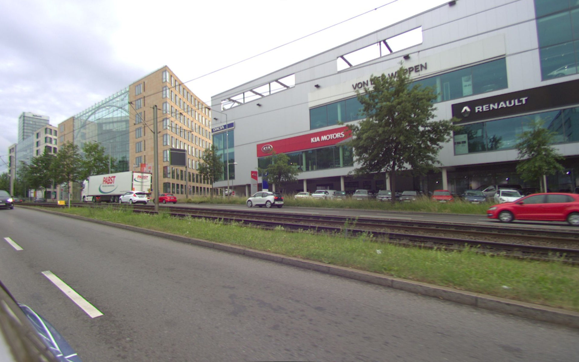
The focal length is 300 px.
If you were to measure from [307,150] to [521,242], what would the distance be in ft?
113

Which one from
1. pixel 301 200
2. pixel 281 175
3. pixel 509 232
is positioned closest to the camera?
pixel 509 232

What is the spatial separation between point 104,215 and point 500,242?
15.5m

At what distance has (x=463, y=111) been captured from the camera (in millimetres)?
30117

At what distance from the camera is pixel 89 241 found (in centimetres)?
857

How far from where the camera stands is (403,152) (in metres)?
23.3

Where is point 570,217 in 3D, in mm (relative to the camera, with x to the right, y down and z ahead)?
(12143, 1566, 12798)

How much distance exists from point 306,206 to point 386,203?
7313mm

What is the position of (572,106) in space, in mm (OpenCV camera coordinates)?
(24054, -5964, 25138)

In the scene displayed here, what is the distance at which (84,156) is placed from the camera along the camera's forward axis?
5974 centimetres

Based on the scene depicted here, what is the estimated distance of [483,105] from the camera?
29.0 m

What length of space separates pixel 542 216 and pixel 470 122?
1907 cm

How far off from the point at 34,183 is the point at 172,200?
64625 mm

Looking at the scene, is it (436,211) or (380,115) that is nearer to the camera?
(436,211)

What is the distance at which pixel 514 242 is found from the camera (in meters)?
8.14

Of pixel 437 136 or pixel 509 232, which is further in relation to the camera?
pixel 437 136

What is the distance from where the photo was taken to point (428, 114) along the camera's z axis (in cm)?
2117

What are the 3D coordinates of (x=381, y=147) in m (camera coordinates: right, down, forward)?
(7.99, -2.64, 25.02)

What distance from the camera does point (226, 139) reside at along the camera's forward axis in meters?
38.3

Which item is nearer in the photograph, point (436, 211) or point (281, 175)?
point (436, 211)

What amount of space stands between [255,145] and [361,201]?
86.0 feet

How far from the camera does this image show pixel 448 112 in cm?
3102

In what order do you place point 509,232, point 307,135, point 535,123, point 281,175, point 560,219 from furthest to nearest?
point 307,135
point 281,175
point 535,123
point 560,219
point 509,232
